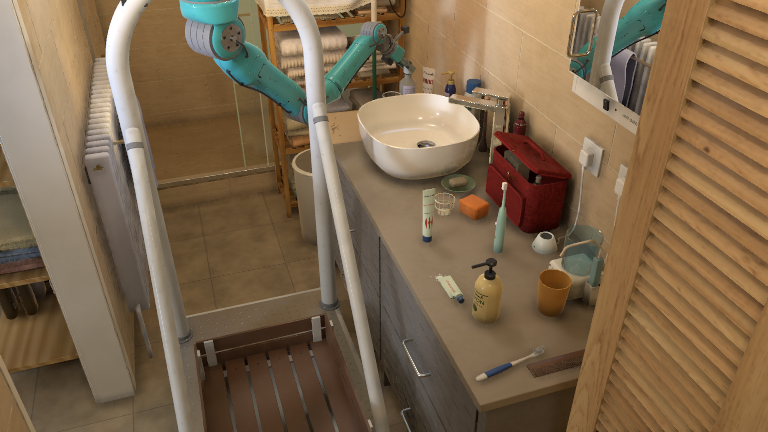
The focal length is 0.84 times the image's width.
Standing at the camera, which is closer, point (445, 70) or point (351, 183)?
point (351, 183)

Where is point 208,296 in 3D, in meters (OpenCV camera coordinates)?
(-0.744, 0.341, 2.762)

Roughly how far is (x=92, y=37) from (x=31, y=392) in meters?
1.626

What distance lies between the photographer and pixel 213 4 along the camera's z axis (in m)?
1.615

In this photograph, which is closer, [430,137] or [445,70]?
[430,137]

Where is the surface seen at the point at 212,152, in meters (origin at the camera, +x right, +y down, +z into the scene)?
(-0.949, -0.351, 3.603)

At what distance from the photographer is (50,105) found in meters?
1.785

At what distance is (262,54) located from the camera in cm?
183.6

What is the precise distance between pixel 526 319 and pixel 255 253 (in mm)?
1707

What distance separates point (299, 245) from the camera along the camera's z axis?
3064 millimetres

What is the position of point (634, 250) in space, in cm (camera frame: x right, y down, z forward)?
(38.0, 5.2, 98.8)

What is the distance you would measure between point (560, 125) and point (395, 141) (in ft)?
2.122

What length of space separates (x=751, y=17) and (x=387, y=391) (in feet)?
6.093

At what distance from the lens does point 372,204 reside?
2.026 metres

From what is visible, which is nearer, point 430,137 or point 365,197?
point 365,197

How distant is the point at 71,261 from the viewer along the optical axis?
6.434 feet

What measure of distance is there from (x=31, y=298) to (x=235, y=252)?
2.837ft

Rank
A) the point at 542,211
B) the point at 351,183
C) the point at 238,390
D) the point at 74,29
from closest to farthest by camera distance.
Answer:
the point at 542,211 → the point at 238,390 → the point at 351,183 → the point at 74,29

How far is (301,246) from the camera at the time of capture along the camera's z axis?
10.029 ft

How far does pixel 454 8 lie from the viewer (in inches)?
94.77

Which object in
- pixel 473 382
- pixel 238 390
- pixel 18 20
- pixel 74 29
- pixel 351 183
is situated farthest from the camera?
pixel 74 29

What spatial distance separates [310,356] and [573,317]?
2.967 ft

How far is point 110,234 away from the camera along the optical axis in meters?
2.181
